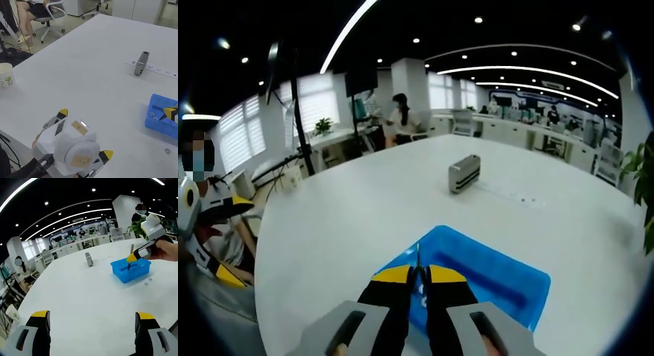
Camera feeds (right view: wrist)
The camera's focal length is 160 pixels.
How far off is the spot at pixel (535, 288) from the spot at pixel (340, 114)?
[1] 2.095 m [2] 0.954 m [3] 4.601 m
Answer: 3
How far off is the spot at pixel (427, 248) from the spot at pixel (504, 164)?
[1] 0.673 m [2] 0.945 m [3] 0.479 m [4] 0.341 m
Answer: 3
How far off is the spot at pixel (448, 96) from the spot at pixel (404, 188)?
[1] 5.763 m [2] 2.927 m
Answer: 1
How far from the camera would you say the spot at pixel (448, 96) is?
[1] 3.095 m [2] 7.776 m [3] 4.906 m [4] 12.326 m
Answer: 3
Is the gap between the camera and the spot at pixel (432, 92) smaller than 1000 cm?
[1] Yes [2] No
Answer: 1
